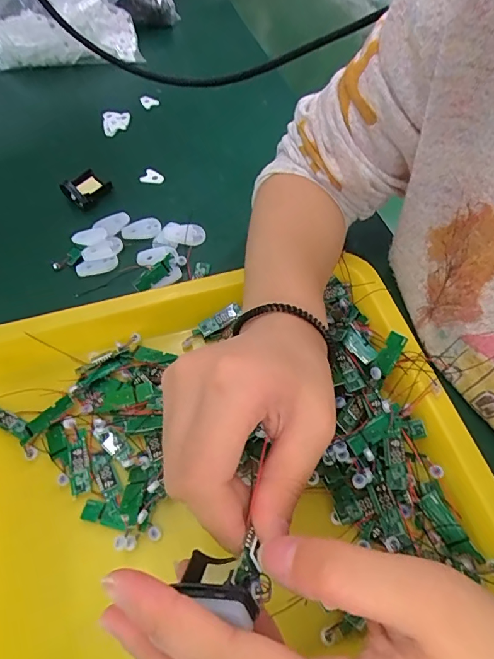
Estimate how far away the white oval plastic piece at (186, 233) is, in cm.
39.1
